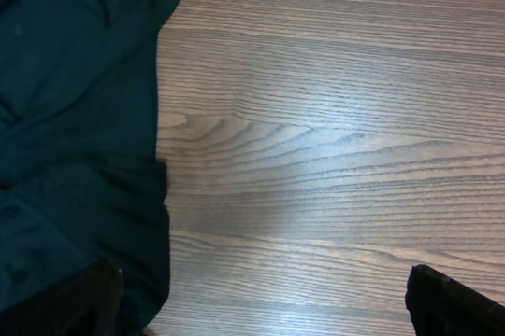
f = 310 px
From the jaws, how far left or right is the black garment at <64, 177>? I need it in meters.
0.198 meters left

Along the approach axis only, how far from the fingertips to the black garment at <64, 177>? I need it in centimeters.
Approximately 19.3 centimeters

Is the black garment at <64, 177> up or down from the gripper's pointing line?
Down

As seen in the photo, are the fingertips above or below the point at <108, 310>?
Above

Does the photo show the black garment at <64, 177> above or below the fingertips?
Above

